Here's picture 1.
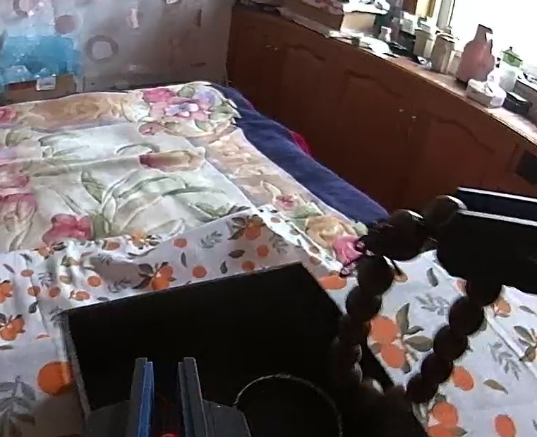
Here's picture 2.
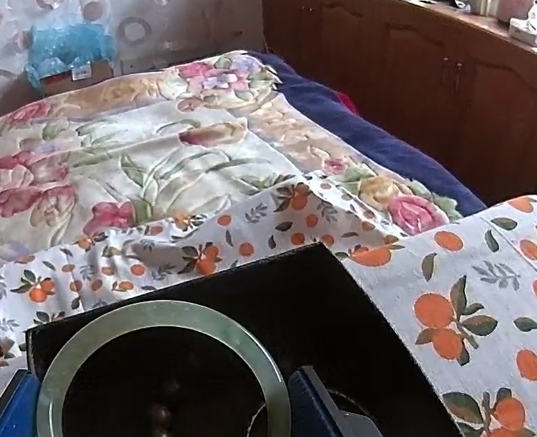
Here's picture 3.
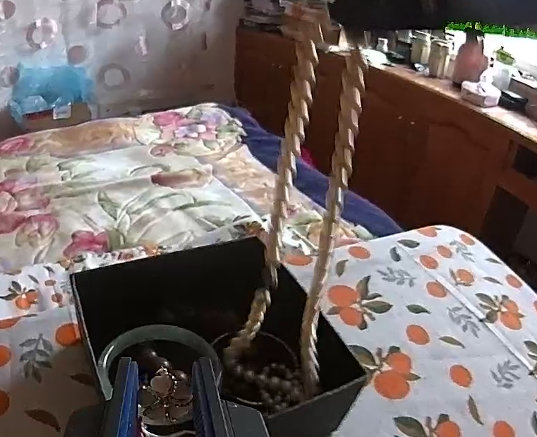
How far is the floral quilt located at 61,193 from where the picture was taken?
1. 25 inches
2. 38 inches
2
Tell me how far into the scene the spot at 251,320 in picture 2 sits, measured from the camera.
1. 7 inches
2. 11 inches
1
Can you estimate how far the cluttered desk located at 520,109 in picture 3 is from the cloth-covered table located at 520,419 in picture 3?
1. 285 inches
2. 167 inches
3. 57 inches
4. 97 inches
3
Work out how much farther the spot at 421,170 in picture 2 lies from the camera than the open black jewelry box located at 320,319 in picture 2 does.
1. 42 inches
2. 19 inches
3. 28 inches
3
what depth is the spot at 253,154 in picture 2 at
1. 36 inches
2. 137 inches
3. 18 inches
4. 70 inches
1
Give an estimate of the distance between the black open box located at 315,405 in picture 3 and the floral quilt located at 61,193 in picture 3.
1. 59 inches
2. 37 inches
2
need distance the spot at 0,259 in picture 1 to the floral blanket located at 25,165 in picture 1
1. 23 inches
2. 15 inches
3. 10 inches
2
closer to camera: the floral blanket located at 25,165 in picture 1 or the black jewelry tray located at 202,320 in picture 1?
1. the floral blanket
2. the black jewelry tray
2
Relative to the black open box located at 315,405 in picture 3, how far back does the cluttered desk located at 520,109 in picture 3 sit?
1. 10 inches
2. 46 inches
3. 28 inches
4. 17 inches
2
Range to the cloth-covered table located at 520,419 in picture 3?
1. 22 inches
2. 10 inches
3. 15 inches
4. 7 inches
2
